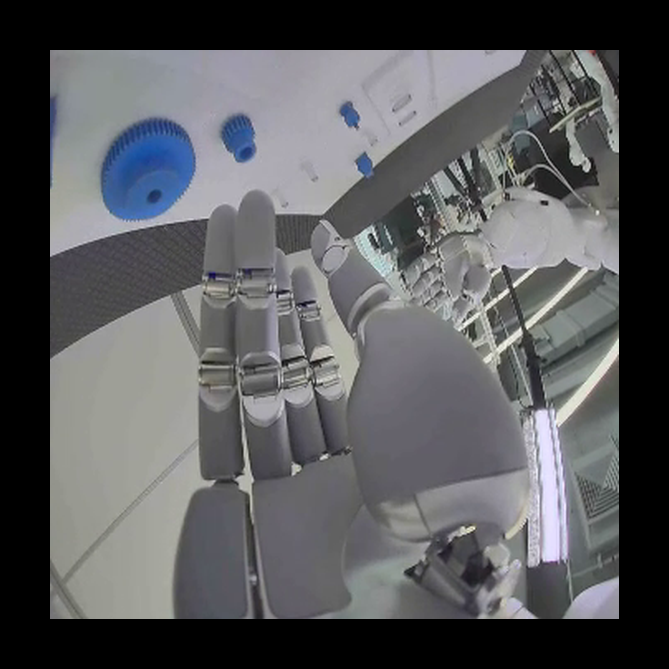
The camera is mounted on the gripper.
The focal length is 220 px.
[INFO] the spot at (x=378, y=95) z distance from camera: 158 mm
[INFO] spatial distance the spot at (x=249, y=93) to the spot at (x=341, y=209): 345 mm
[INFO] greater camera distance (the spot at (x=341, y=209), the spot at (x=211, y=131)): the spot at (x=341, y=209)
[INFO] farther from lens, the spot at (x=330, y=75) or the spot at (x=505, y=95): the spot at (x=505, y=95)
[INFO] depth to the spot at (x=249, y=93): 101 mm
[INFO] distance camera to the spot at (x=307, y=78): 114 mm
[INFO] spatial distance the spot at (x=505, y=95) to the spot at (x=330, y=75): 407 mm
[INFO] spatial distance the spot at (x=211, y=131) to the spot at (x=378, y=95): 149 mm
